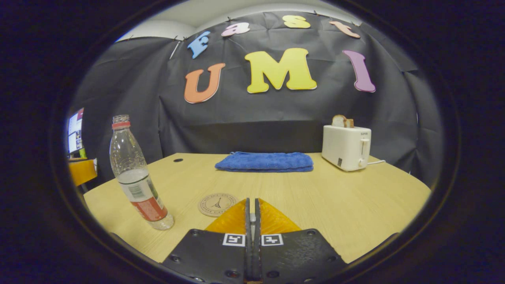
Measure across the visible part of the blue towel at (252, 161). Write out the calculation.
Actual size ≈ 35.1 cm
Edges: (219, 161), (313, 162)
Apparent size = √((313 - 219)² + (162 - 161)²) = 94 px
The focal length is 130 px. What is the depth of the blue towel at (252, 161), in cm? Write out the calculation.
Distance = focal length · actual size / apparent size = 130 · 35.1 / 94 = 48.5 cm
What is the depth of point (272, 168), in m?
0.425
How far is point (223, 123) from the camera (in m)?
0.674
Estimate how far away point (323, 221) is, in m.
0.164
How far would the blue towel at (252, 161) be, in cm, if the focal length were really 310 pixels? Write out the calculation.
Distance = focal length · actual size / apparent size = 310 · 35.1 / 94 = 115.8 cm
